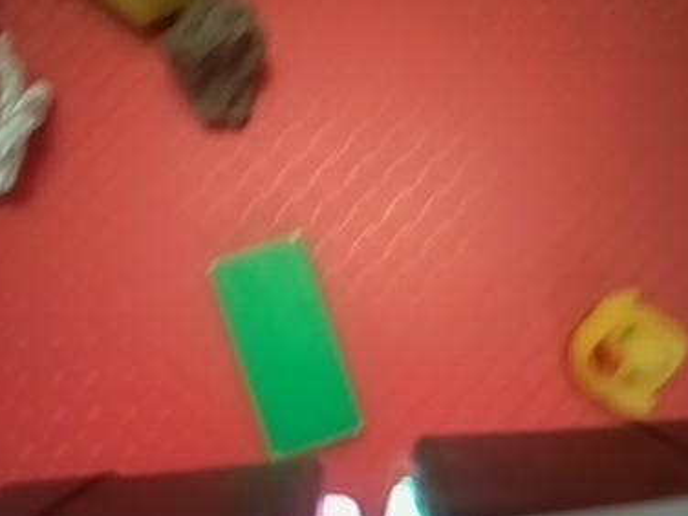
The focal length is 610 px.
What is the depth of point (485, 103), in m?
0.200
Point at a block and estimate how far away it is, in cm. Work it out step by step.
Position in the image: (286, 346)
Opposite edges: (253, 248), (319, 446)
Size in the image = √((319 - 253)² + (446 - 248)²) = 209 px
True size ≈ 6.3 cm
Distance = focal length · true size / size in the image = 610 · 6.3 / 209 = 18.4 cm
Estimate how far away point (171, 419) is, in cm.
19.0
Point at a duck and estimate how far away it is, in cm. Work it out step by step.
Position in the image: (628, 354)
Opposite edges: (581, 322), (668, 380)
Size in the image = √((668 - 581)² + (380 - 322)²) = 105 px
True size ≈ 3.2 cm
Distance = focal length · true size / size in the image = 610 · 3.2 / 105 = 18.6 cm
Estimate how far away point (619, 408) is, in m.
0.192
